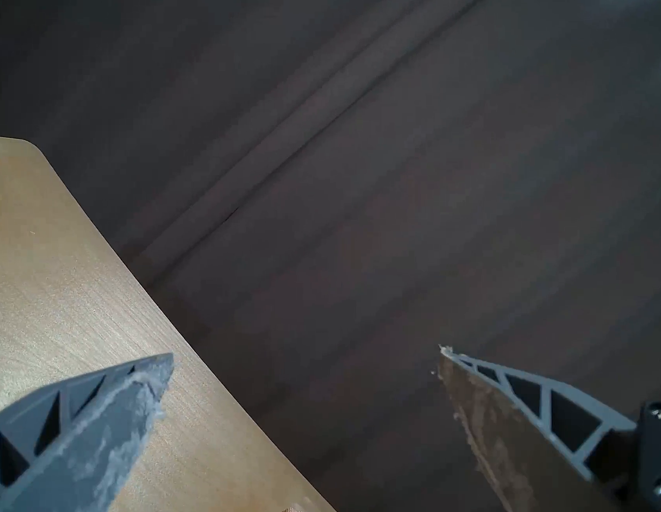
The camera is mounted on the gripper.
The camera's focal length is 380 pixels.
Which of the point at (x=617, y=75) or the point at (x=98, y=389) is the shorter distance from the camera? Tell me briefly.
Closer: the point at (x=98, y=389)
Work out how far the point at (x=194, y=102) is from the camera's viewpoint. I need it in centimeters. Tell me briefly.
Roughly 87.8cm.
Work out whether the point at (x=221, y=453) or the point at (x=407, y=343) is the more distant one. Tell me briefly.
Farther: the point at (x=407, y=343)
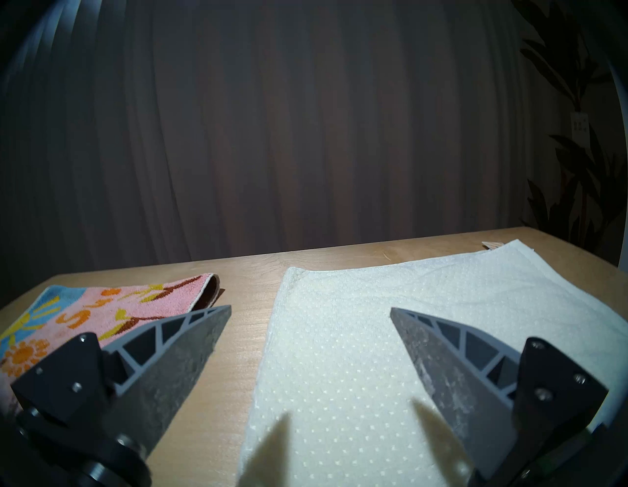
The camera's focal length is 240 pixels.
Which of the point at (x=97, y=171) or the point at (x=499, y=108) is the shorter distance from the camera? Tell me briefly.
Closer: the point at (x=499, y=108)
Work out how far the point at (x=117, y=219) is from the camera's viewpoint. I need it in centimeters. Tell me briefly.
Roughly 102.1cm.
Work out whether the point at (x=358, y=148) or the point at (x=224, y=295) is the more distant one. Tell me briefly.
Farther: the point at (x=358, y=148)
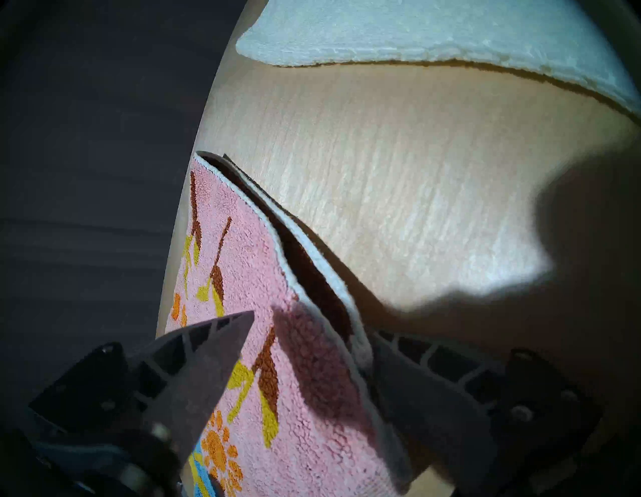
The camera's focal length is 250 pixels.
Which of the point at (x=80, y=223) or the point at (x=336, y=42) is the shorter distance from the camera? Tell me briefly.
Closer: the point at (x=336, y=42)
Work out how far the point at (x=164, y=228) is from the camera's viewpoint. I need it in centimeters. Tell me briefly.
Roughly 89.8cm.
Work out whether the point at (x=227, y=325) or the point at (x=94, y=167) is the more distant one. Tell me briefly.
Farther: the point at (x=94, y=167)
